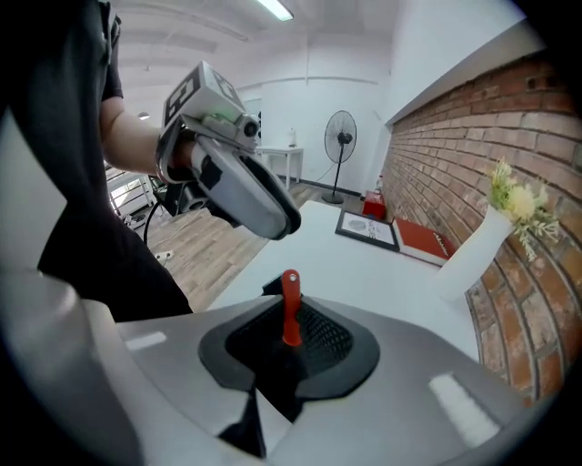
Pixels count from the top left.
Input: Where in the image do you see a slim red utility knife, and how far from the camera (in mm)?
Output: (x=290, y=296), 103 mm
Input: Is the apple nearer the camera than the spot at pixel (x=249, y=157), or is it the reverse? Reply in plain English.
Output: I can't see the apple here.
